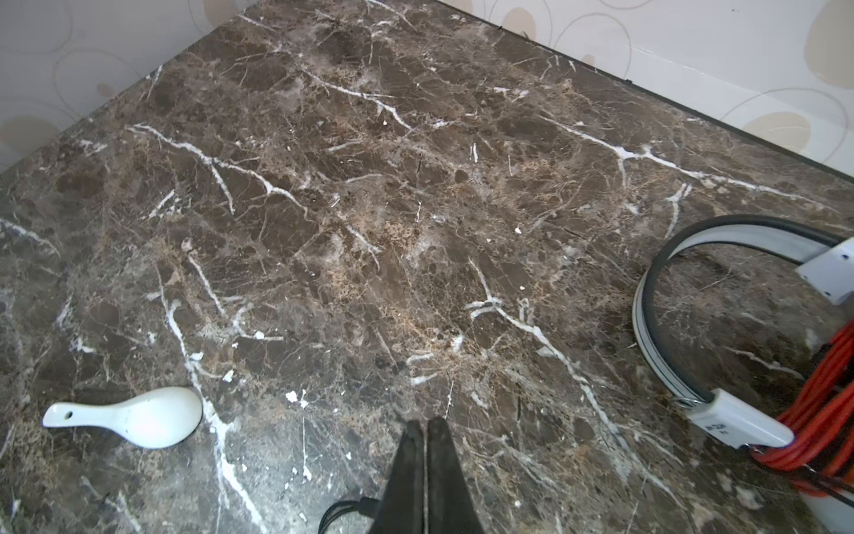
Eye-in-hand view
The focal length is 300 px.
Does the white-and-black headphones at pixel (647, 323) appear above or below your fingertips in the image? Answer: Above.
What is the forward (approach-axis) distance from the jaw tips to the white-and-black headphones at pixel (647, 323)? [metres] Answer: Approx. 0.119 metres.
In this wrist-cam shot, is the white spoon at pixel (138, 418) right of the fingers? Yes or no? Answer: No.
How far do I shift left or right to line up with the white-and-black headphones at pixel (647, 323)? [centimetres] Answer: Right 16.9 centimetres.
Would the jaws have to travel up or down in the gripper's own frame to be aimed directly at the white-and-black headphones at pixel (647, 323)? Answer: Down.
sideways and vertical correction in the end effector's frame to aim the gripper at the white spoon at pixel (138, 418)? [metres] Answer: Left 0.229 metres / down 0.124 metres.
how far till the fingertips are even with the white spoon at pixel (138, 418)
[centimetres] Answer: Approx. 10.3 centimetres.
